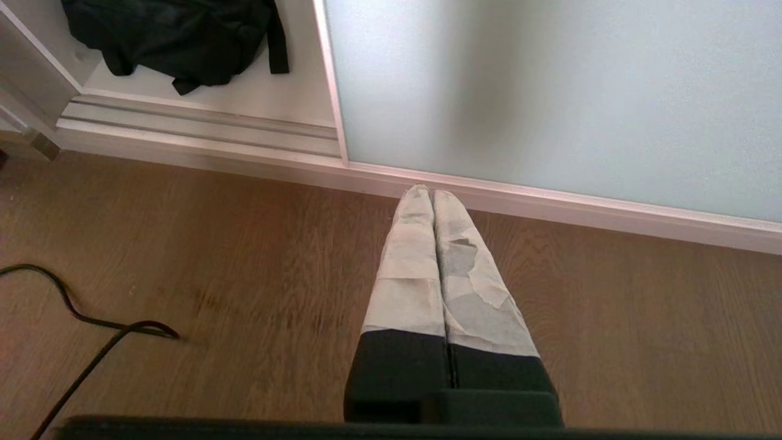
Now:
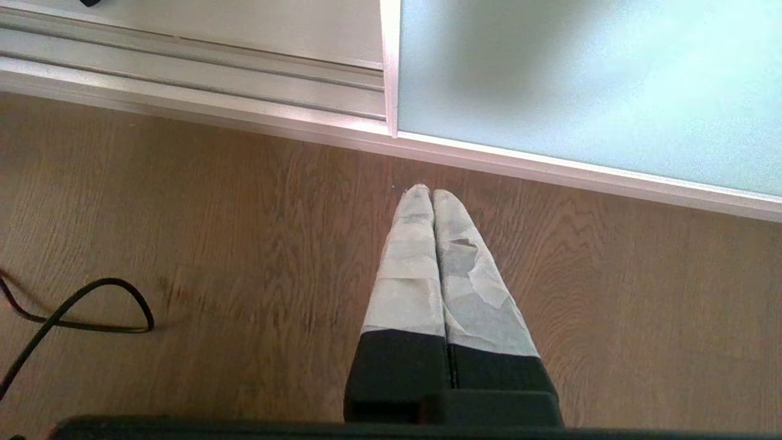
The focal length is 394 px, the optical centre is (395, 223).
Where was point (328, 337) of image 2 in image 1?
[334, 336]
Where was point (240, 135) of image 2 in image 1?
[273, 183]
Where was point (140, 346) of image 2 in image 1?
[168, 346]
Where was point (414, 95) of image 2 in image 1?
[404, 134]
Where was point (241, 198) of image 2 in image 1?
[269, 227]
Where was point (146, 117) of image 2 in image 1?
[203, 171]
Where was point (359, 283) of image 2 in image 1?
[362, 292]
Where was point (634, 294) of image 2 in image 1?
[592, 299]
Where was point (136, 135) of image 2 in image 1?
[193, 183]
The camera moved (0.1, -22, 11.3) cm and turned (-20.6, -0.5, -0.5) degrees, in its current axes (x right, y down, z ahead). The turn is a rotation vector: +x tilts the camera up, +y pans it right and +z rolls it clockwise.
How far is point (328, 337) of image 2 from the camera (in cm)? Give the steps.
Same point in image 1: (334, 336)
Lens distortion: small
Corrected for the turn = (334, 336) rotated by (20.6, 0.5, 0.5) degrees = (339, 191)
Parallax in y = 191 - 337 = -146 px
Pixels from centre = 191 - 223 = -32 px
Depth = (focal length * move down - pixels from centre * move ahead) / parallax = (394 * (-22) - (-32) * 11.3) / (-146) = (-8668 - (-361.6)) / (-146) = -8306.4 / (-146) = 56.9 cm
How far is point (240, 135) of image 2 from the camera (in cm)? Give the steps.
Same point in image 1: (273, 183)
Lens distortion: small
Corrected for the turn = (273, 183) rotated by (20.6, 0.5, 0.5) degrees = (265, 27)
Parallax in y = 27 - 135 = -108 px
Pixels from centre = 27 - 223 = -196 px
Depth = (focal length * move down - pixels from centre * move ahead) / parallax = (394 * (-22) - (-196) * 11.3) / (-108) = (-8668 - (-2214.8)) / (-108) = -6453.2 / (-108) = 59.8 cm
